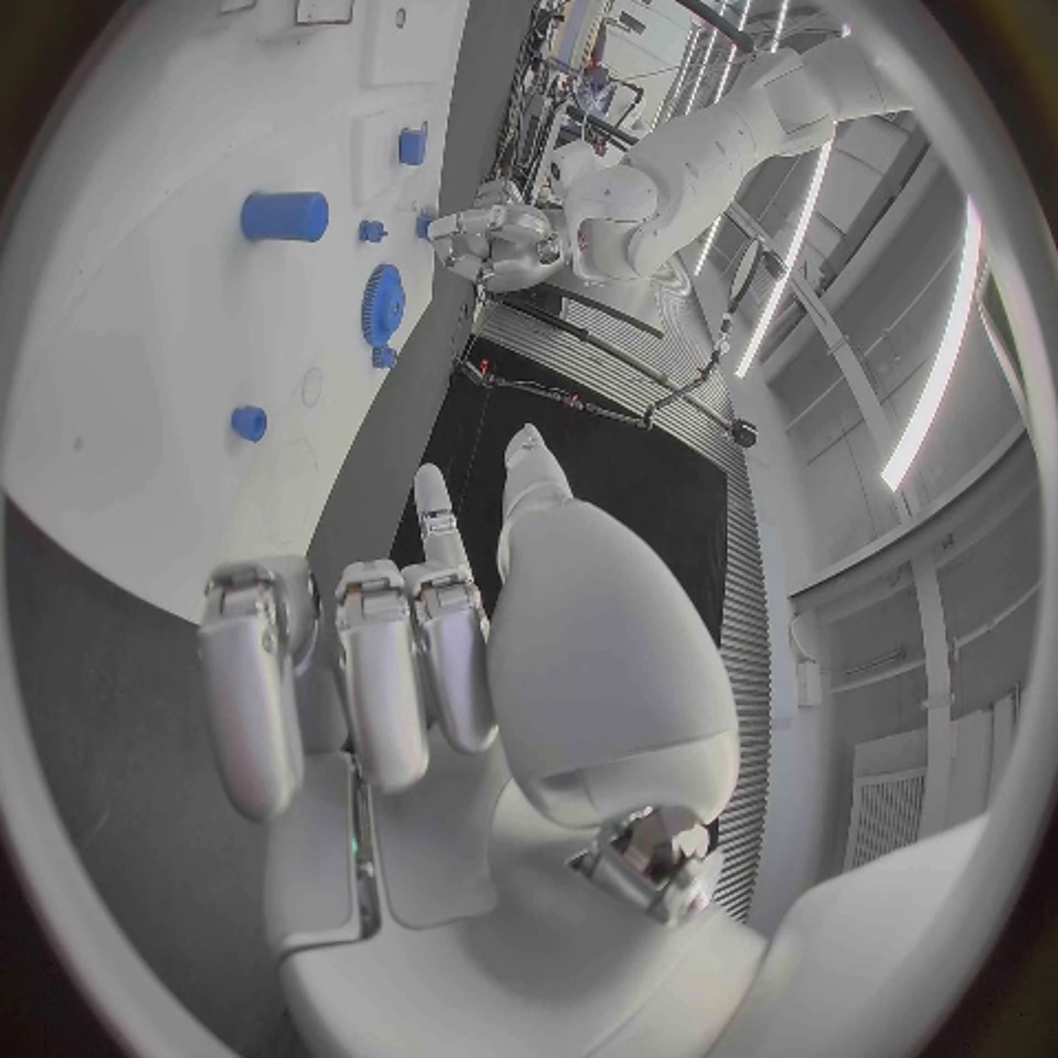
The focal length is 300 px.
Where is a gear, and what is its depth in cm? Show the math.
Location: (386, 300)
Edges: (383, 265), (383, 369)
Apparent size = 369 − 265 = 104 px
Real size ≈ 8.2 cm
Distance from the camera = focal length × real size ÷ apparent size = 300 × 8.2 ÷ 104 = 23.7 cm
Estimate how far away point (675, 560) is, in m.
0.94
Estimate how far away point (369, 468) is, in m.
0.37
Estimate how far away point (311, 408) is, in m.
0.18
